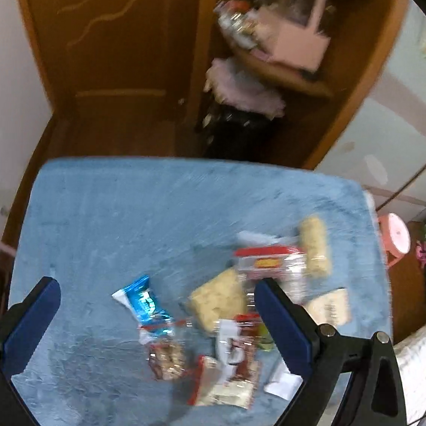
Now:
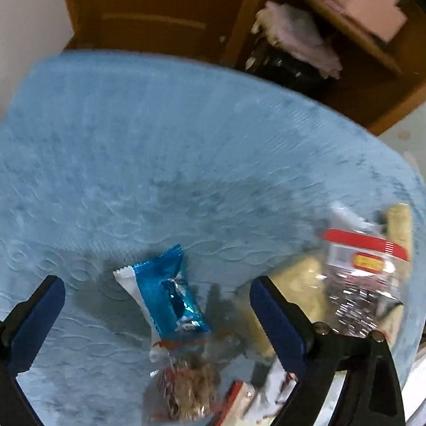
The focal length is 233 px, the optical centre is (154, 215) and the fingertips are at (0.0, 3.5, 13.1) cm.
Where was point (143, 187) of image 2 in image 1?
[123, 246]
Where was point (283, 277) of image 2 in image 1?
[211, 282]
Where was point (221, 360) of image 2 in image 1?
[184, 338]
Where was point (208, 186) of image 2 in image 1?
[161, 239]
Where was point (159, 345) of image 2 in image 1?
[142, 328]
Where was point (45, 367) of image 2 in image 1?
[75, 362]
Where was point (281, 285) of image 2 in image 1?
[211, 287]
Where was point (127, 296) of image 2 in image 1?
[122, 306]
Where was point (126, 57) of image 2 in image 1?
[102, 161]
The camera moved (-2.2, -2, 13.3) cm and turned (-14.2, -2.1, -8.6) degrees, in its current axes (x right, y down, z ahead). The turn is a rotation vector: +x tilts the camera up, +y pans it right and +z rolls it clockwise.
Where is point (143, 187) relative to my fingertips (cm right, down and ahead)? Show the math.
In image 1: (123, 246)
Lens distortion: too large to triangulate
Depth ≈ 17.7 cm
Right of the camera = (x - centre x) × depth / focal length = (143 - 154) × 17.7 / 233 = -0.8 cm
Down from the camera = (y - centre y) × depth / focal length = (187 - 215) × 17.7 / 233 = -2.1 cm
Offset = (right, down, depth) - fingertips = (-0.8, -2.1, 17.7) - (0.0, 3.5, 13.1) = (-0.8, -5.6, 4.6) cm
Is that point where the fingertips would close? no
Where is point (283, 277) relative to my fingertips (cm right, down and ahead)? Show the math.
In image 1: (211, 282)
Lens distortion: too large to triangulate
Depth ≈ 14.8 cm
Right of the camera ≈ 9.6 cm
Down from the camera ≈ 4.5 cm
Offset = (right, down, depth) - fingertips = (9.6, 4.5, 14.8) - (0.0, 3.5, 13.1) = (9.6, 1.0, 1.7) cm
Is that point where the fingertips would close? no
